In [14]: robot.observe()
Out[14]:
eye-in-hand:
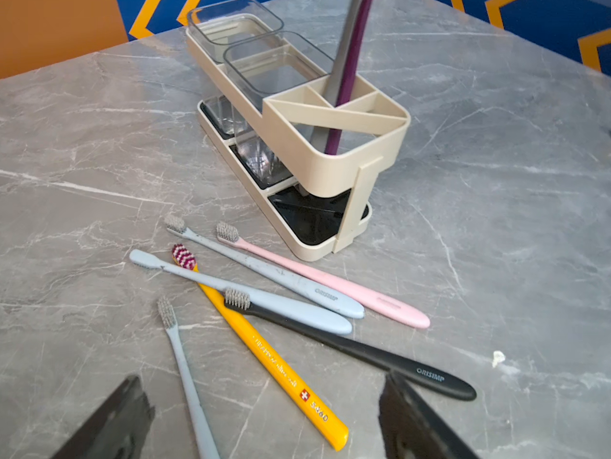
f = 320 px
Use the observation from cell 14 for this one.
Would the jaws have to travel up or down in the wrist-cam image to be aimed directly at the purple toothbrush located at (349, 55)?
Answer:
Up
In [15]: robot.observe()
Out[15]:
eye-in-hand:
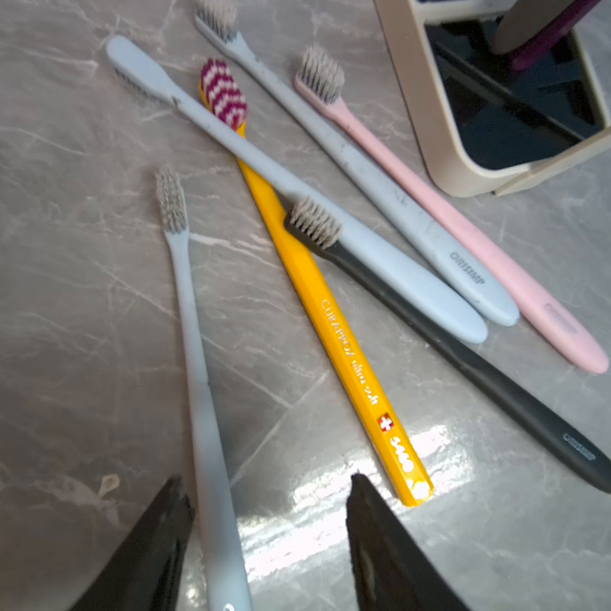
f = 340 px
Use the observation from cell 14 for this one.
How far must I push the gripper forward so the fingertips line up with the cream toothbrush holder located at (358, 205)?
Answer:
About 15.8 cm
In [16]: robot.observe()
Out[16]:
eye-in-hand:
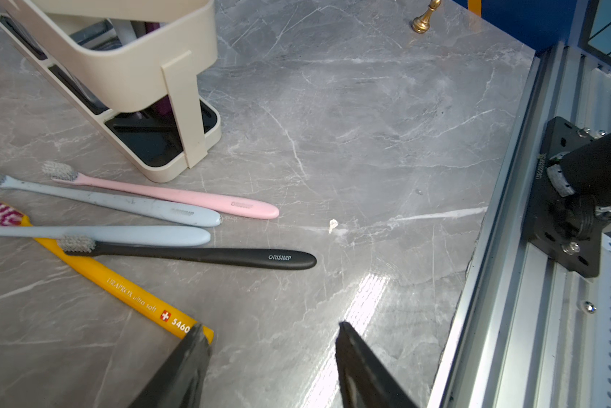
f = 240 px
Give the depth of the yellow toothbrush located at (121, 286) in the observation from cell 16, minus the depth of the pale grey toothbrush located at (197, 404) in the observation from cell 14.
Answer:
-4.7 cm
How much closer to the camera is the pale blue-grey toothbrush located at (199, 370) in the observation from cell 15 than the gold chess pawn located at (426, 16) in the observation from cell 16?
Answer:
21.9 cm
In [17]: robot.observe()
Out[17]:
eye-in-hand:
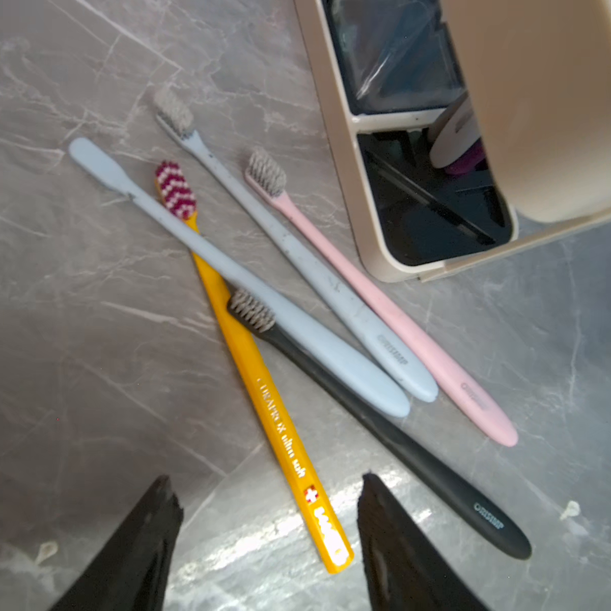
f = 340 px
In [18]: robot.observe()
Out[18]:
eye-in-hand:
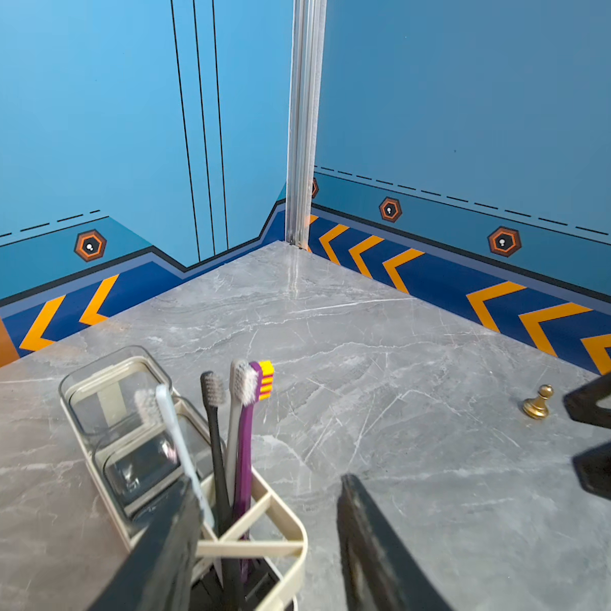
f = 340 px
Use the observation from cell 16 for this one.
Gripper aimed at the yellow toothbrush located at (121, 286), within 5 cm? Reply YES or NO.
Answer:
NO
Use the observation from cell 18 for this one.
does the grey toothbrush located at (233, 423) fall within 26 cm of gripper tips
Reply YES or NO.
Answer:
YES
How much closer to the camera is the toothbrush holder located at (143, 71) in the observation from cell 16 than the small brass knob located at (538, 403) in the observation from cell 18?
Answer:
27.5 cm
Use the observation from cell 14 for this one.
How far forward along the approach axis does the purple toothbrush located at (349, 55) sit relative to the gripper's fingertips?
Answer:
About 19.2 cm
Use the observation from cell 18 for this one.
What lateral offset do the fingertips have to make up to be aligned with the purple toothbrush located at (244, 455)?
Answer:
Left: 1.6 cm
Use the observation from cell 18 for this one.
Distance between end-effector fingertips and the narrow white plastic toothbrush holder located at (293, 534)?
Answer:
About 13.8 cm
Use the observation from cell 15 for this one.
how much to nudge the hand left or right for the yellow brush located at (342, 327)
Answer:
Right: 2.8 cm
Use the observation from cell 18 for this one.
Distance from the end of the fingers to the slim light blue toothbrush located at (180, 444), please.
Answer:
About 11.0 cm
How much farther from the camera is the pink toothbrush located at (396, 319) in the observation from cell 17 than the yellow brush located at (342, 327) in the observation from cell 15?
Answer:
3.3 cm
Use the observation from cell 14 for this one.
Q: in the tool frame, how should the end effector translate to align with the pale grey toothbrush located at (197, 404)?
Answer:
Left: 4.5 cm / down: 11.7 cm
